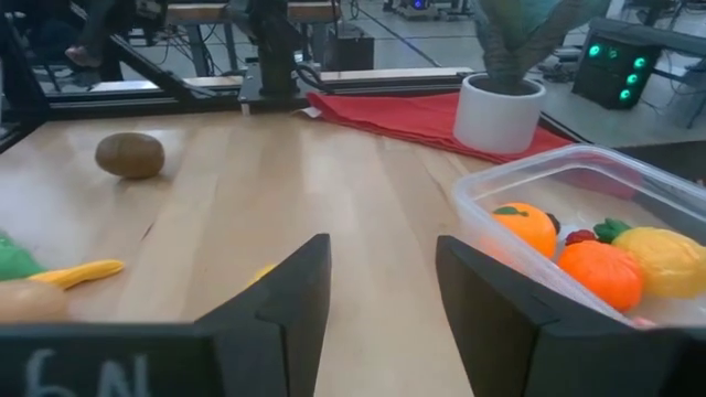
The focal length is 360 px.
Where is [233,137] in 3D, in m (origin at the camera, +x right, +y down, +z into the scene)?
(-0.162, -0.080, 0.489)

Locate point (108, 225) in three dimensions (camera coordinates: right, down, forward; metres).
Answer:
(-0.229, 0.028, 0.334)

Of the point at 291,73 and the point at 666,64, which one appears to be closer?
the point at 291,73

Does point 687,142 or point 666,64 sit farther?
point 666,64

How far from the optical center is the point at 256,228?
0.330 metres

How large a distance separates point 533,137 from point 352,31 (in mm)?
2235

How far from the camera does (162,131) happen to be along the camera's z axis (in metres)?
0.506

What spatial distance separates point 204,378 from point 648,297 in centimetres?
33.0

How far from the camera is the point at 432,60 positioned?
341.3 cm

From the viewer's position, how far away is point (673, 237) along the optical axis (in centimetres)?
24.5

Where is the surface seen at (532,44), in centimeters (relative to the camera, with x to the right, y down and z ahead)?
(19.4, -16.3, 38.3)

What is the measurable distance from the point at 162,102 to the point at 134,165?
0.696 ft

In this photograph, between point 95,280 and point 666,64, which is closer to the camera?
point 95,280

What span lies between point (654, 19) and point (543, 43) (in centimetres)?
361.4

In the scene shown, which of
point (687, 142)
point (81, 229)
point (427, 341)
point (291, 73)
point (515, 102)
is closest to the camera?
point (427, 341)

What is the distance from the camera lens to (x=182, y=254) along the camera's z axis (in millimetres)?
302

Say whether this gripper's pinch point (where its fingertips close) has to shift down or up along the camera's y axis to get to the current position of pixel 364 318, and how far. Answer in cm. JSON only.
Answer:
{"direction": "down", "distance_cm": 6.7}

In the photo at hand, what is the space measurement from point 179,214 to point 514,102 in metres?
0.380

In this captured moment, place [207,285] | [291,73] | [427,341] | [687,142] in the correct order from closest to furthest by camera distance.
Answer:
[427,341], [207,285], [291,73], [687,142]

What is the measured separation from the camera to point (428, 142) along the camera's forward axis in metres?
0.465

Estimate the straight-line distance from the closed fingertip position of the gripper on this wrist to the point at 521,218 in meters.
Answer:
0.189

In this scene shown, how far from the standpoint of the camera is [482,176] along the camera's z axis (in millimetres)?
275

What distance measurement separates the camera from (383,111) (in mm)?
538

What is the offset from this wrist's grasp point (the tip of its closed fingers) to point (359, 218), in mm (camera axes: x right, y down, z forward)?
(-4, 4, 233)

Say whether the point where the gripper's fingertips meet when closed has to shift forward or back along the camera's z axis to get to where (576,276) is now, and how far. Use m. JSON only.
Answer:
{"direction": "forward", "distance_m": 0.133}

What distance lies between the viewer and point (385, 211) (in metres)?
0.352

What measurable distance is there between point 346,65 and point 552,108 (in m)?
1.721
